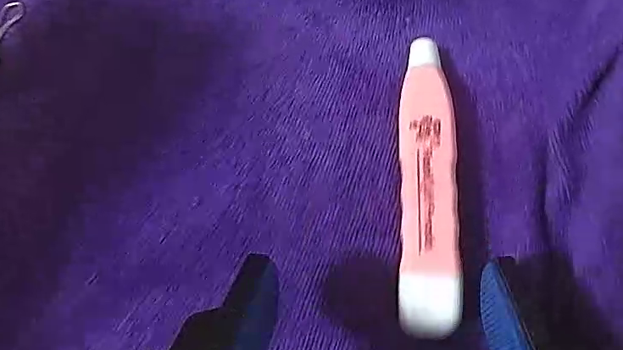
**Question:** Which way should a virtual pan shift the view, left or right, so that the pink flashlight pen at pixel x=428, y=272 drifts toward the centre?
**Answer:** right

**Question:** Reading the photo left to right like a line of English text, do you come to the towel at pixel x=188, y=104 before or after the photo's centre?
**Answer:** before

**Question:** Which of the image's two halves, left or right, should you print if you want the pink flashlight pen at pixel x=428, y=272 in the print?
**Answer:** right

